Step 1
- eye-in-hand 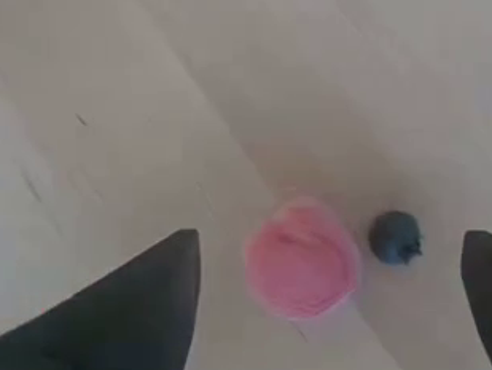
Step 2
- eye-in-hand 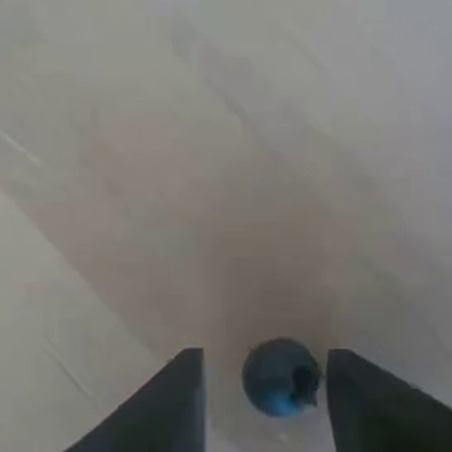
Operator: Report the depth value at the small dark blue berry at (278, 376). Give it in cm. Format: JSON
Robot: {"answer_cm": 10.5}
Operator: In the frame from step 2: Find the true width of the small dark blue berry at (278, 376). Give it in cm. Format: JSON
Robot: {"answer_cm": 1.5}
